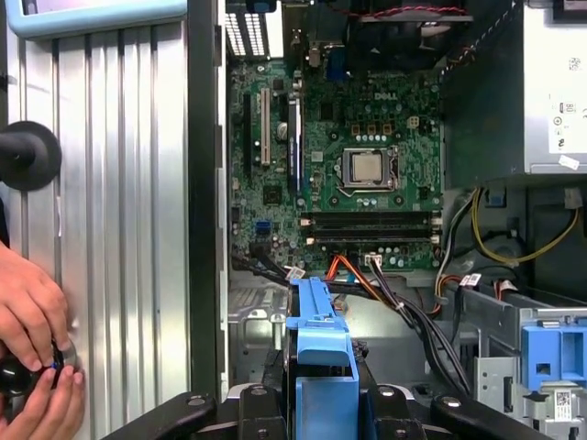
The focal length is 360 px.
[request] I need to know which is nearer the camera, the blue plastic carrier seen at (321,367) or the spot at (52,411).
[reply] The blue plastic carrier seen at (321,367).
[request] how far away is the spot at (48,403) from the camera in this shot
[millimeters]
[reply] 398 millimeters.
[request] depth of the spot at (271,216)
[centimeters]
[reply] 42 centimeters.
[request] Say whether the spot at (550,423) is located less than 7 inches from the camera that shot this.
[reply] No.
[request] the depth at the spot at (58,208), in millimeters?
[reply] 437 millimeters.
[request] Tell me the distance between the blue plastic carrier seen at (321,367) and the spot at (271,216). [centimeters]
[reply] 30 centimeters.
